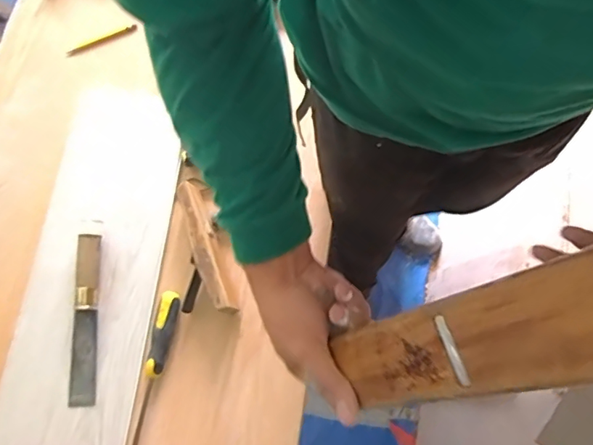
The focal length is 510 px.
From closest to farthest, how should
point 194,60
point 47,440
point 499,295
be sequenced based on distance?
point 499,295 → point 194,60 → point 47,440

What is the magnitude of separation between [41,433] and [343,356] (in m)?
0.476

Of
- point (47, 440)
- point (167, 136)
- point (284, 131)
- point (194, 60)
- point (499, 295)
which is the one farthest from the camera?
point (167, 136)

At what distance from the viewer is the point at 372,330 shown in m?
0.379

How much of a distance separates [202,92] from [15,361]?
537 millimetres

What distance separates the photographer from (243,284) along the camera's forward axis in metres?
0.730

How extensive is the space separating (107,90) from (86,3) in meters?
0.192

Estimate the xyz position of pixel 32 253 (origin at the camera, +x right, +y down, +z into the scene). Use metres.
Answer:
(-0.409, 0.048, 0.781)

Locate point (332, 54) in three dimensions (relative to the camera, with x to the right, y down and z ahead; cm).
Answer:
(3.4, -15.6, 47.3)

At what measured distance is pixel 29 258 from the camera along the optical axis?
779 mm

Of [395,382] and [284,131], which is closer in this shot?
[395,382]

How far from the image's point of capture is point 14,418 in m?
0.665

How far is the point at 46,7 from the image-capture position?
0.877m

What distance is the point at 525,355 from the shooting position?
27.3cm

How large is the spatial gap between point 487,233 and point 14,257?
957 millimetres

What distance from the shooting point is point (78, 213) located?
28.84 inches

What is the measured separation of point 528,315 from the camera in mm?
267

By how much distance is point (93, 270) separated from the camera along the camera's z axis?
0.705 m

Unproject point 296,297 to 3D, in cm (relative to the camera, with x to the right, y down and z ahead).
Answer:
(0.0, 6.6, 44.0)

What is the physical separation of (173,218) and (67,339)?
22.2 cm

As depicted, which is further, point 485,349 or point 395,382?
point 395,382

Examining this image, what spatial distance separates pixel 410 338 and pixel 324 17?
0.289m

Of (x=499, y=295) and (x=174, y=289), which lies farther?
(x=174, y=289)
